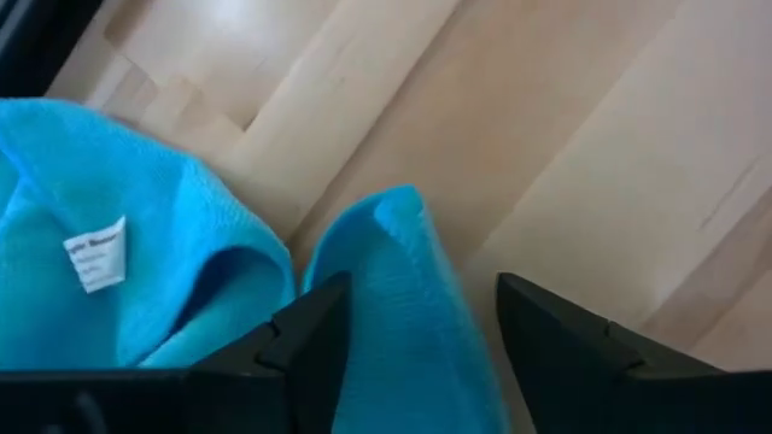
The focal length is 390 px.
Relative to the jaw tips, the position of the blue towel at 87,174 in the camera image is higher.
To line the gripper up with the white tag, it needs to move 11 centimeters left.
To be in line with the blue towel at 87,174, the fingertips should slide 12 centimeters left.
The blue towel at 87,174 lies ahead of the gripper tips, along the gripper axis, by 4 centimeters.
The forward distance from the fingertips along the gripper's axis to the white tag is 3 centimeters.
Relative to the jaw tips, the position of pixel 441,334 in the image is lower.
